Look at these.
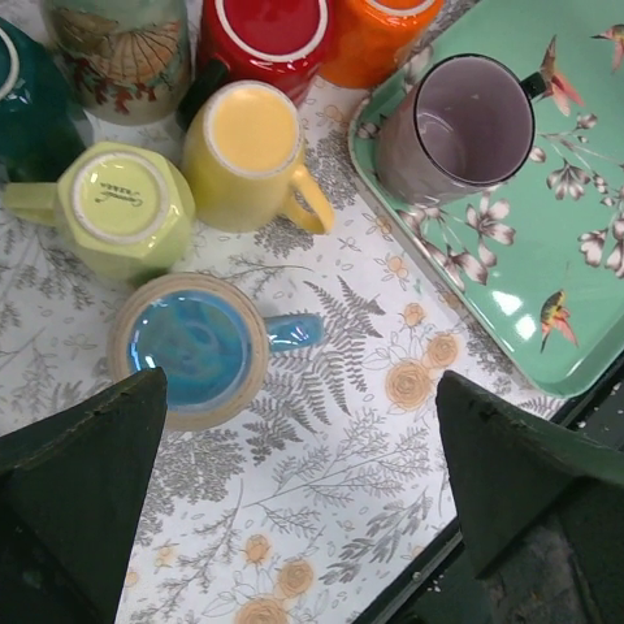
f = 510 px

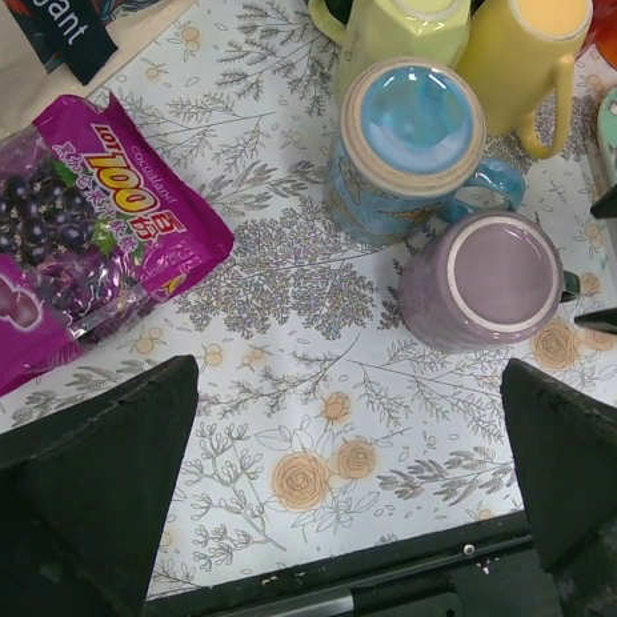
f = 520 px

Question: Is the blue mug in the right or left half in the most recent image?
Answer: right

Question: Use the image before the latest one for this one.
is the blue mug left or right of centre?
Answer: left

